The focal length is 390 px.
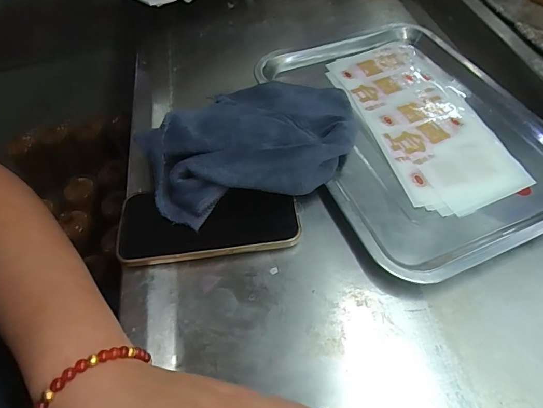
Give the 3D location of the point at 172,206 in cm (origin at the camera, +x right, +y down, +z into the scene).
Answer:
(-8.9, 0.2, 35.6)

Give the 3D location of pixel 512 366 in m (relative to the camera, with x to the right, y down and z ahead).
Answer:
(0.181, 0.121, 0.284)

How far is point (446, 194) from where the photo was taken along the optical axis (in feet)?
1.23

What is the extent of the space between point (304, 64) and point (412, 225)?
27.3 centimetres

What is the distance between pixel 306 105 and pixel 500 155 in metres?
0.22

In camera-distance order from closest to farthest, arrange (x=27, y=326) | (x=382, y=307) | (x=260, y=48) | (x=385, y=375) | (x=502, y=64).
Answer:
(x=27, y=326) < (x=385, y=375) < (x=382, y=307) < (x=502, y=64) < (x=260, y=48)

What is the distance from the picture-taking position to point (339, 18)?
61.2 centimetres

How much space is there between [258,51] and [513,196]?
16.15 inches

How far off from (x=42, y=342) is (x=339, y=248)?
0.23 m

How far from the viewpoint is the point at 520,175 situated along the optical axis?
383 millimetres

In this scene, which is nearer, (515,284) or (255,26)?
(515,284)

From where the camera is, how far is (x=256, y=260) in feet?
1.12

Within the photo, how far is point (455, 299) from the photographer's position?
1.030ft

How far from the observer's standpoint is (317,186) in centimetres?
35.8

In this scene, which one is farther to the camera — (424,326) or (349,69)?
(349,69)

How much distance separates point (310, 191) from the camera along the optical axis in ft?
1.17

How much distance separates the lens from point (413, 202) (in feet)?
1.21

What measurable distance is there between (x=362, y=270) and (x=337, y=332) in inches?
2.28

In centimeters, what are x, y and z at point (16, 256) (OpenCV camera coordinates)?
(-16.0, 3.3, 25.4)

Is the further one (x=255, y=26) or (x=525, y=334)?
(x=255, y=26)

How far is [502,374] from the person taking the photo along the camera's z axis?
0.921ft

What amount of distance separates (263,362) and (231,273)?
79 mm

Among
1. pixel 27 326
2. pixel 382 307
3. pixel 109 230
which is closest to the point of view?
pixel 27 326
